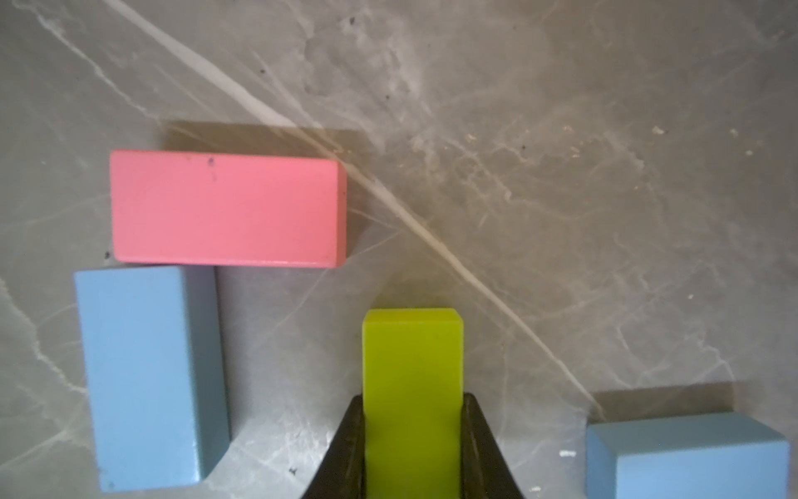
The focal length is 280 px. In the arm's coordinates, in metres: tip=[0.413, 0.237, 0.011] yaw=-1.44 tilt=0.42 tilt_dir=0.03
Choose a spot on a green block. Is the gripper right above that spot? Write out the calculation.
Green block: at (411, 338)
Going straight down, the gripper lands at: (409, 411)
Offset right in the image ≈ 0.000 m
Offset up in the image ≈ 0.028 m
Image right, in the arm's axes = (cos(yaw), sin(yaw)) = (cos(-1.44), sin(-1.44)) = (0.130, -0.991)
Image up, in the arm's axes = (-sin(yaw), cos(yaw)) = (0.991, 0.130)
Move = offset right × image right + offset up × image up = 0.000 × (0.130, -0.991) + 0.028 × (0.991, 0.130) = (0.028, 0.004) m
Goal = tip + move = (0.413, 0.237) + (0.028, 0.004) = (0.441, 0.241) m
Distance to move = √(0.028² + 0.004²) = 0.028 m
Lined up (within 0.02 m)? 0.028 ≥ 0.02, so no
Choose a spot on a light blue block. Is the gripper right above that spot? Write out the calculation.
Light blue block: at (148, 310)
Going straight down, the gripper lands at: (409, 411)
Offset right in the image ≈ -0.074 m
Offset up in the image ≈ 0.035 m
Image right, in the arm's axes = (cos(yaw), sin(yaw)) = (cos(-1.44), sin(-1.44)) = (0.130, -0.991)
Image up, in the arm's axes = (-sin(yaw), cos(yaw)) = (0.991, 0.130)
Move = offset right × image right + offset up × image up = -0.074 × (0.130, -0.991) + 0.035 × (0.991, 0.130) = (0.025, 0.078) m
Goal = tip + move = (0.413, 0.237) + (0.025, 0.078) = (0.438, 0.315) m
Distance to move = √(0.025² + 0.078²) = 0.082 m
Lined up (within 0.02 m)? 0.082 ≥ 0.02, so no
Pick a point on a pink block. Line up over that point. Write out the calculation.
Pink block: at (200, 208)
Going straight down, the gripper lands at: (409, 411)
Offset right in the image ≈ -0.058 m
Offset up in the image ≈ 0.061 m
Image right, in the arm's axes = (cos(yaw), sin(yaw)) = (cos(-1.44), sin(-1.44)) = (0.130, -0.991)
Image up, in the arm's axes = (-sin(yaw), cos(yaw)) = (0.991, 0.130)
Move = offset right × image right + offset up × image up = -0.058 × (0.130, -0.991) + 0.061 × (0.991, 0.130) = (0.053, 0.065) m
Goal = tip + move = (0.413, 0.237) + (0.053, 0.065) = (0.466, 0.302) m
Distance to move = √(0.053² + 0.065²) = 0.084 m
Lined up before the move (within 0.02 m)? 0.084 ≥ 0.02, so no
